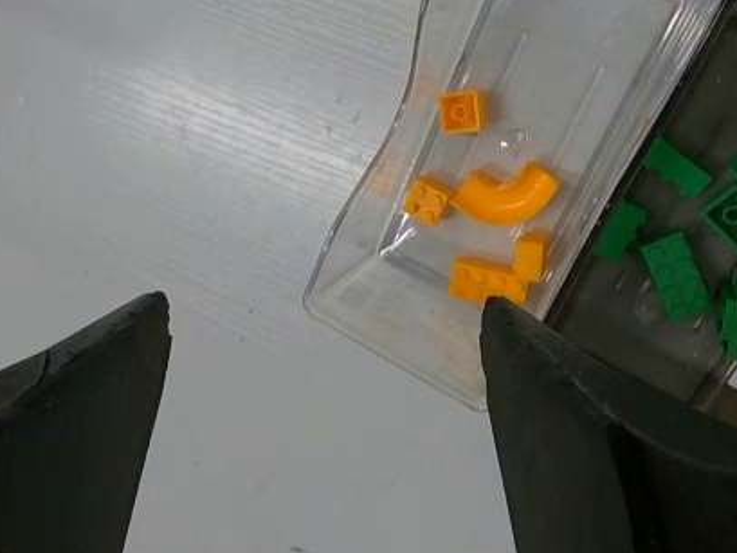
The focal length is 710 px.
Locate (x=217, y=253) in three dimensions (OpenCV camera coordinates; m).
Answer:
(-0.077, -0.012, 0.356)

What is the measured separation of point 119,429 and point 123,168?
268mm

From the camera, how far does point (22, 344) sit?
43.3 centimetres

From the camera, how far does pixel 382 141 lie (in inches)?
12.00

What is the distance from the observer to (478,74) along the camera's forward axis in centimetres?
28.0

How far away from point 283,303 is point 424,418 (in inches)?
3.44

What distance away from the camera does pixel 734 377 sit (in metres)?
0.281

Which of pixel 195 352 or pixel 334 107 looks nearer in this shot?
pixel 334 107

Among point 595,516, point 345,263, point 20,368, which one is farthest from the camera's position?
point 345,263

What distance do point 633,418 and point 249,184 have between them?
27.4 cm

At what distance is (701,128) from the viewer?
0.849 ft

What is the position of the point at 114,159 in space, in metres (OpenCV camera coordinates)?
(-0.132, -0.061, 0.360)

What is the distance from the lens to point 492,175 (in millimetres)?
292

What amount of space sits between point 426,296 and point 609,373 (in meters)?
0.217

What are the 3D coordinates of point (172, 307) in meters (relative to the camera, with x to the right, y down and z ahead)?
(-0.105, 0.016, 0.379)

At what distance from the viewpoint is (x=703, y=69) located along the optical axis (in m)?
0.252

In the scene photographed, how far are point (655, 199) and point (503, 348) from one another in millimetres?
171

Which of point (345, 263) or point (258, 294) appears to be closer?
point (345, 263)

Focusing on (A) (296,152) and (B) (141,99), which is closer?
(A) (296,152)

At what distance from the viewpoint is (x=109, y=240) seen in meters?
0.380

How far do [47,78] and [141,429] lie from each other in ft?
0.955

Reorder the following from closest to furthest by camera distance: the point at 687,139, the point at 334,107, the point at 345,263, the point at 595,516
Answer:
the point at 595,516 → the point at 687,139 → the point at 334,107 → the point at 345,263

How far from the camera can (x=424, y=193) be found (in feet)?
0.965
